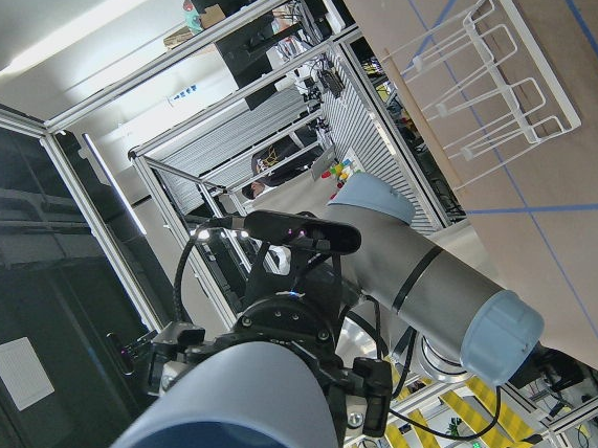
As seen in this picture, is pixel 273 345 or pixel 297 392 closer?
pixel 297 392

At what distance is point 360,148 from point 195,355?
7.746 ft

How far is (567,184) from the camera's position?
77.5 cm

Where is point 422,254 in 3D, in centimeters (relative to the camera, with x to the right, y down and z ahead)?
(11.2, 2.8, 43.7)

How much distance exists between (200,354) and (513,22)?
0.637m

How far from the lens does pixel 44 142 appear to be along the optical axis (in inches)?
54.24

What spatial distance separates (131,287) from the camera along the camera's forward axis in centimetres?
135.7

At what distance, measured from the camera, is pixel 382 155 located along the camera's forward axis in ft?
7.080

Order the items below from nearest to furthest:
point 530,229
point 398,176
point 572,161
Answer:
point 572,161
point 530,229
point 398,176

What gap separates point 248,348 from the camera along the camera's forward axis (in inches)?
9.02

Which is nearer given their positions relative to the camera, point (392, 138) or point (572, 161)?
point (572, 161)

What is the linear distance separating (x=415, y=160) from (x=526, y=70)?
1.230 meters

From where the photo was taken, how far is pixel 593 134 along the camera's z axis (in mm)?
646

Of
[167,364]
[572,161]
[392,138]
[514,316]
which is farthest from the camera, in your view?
[392,138]

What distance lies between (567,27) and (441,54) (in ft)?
1.244

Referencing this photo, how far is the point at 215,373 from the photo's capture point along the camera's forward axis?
189mm

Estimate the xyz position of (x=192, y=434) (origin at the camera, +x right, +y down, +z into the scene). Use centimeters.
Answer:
(-3.8, 7.6, 17.4)

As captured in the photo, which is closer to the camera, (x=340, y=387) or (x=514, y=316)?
(x=340, y=387)

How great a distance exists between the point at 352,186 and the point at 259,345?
0.271 metres

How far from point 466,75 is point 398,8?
24.6 centimetres

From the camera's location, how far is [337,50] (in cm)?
197.2

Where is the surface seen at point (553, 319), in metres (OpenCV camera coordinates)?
(0.610, 0.230, 1.146)

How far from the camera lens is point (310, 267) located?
0.365m
